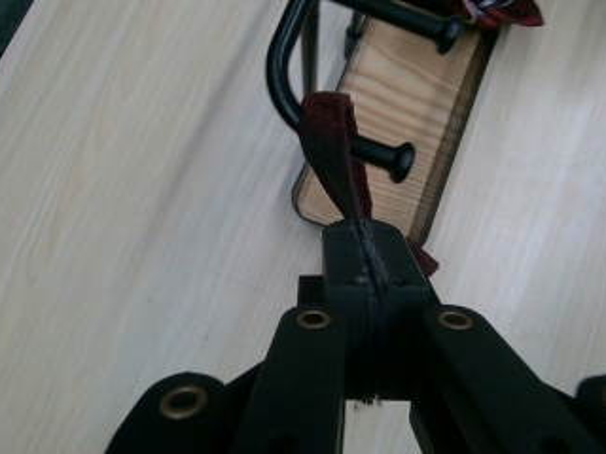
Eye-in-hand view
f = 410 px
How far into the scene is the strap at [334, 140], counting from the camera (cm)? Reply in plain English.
The depth of the strap at [334, 140] is 10.7 centimeters.
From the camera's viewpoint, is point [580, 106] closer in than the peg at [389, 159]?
nope
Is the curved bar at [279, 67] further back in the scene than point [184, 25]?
nope
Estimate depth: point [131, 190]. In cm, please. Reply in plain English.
Point [131, 190] has a depth from the camera of 32.8 centimeters.
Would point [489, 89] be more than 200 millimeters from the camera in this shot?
yep
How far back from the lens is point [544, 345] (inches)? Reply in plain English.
The z-distance from the camera to point [544, 345] is 11.5 inches.
